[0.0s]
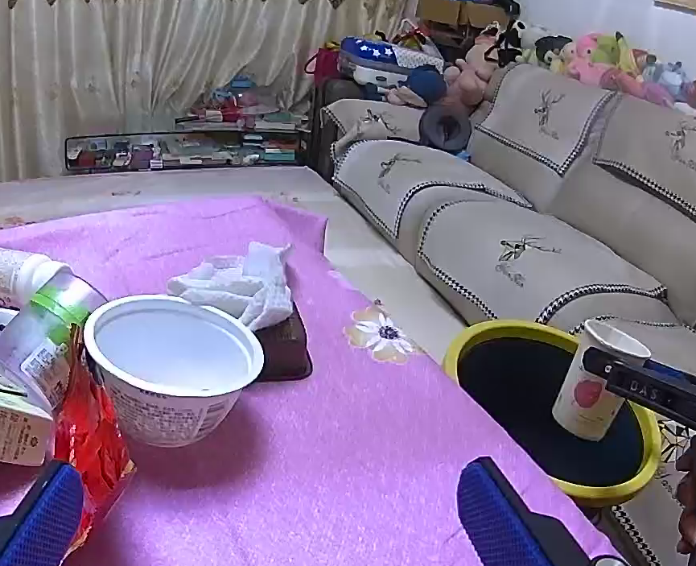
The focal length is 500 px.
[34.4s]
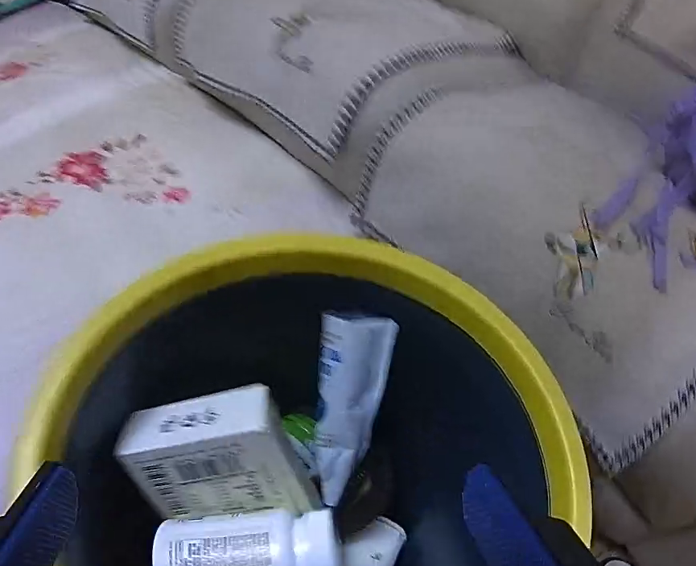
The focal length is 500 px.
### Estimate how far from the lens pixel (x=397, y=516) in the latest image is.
Close to 0.31 metres.

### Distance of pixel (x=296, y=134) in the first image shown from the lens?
The depth is 2.58 metres.

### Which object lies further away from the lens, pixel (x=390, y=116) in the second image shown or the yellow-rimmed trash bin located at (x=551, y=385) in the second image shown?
pixel (x=390, y=116) in the second image shown

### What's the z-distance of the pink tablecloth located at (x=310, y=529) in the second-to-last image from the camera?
Roughly 0.22 metres.

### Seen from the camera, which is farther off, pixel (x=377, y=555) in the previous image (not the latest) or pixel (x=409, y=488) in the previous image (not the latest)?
That would be pixel (x=409, y=488) in the previous image (not the latest).

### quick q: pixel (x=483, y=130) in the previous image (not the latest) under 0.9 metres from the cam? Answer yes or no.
no

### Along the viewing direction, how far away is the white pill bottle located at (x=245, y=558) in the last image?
The camera is 0.18 metres from the white pill bottle located at (x=245, y=558) in the last image.

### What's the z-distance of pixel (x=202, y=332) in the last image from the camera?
Estimated at 0.22 metres.

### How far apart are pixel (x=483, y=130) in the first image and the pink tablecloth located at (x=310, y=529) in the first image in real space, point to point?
Somewhere around 2.17 metres.

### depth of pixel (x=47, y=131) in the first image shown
Somewhere near 2.27 metres.

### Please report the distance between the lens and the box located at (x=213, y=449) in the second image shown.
Looks like 0.19 metres.

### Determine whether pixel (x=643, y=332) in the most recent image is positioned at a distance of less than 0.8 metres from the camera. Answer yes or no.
yes

